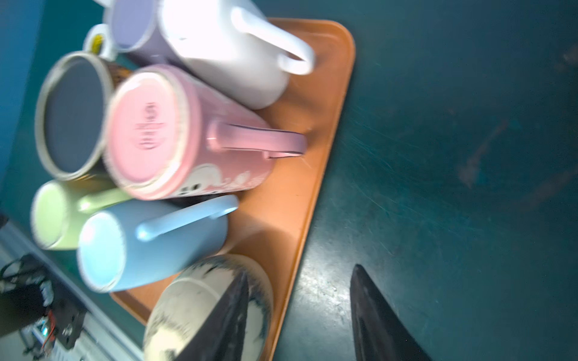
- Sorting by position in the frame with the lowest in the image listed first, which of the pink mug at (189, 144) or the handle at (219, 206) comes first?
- the handle
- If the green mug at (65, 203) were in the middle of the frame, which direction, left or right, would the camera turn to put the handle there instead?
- right
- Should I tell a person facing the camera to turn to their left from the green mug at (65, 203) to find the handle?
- yes
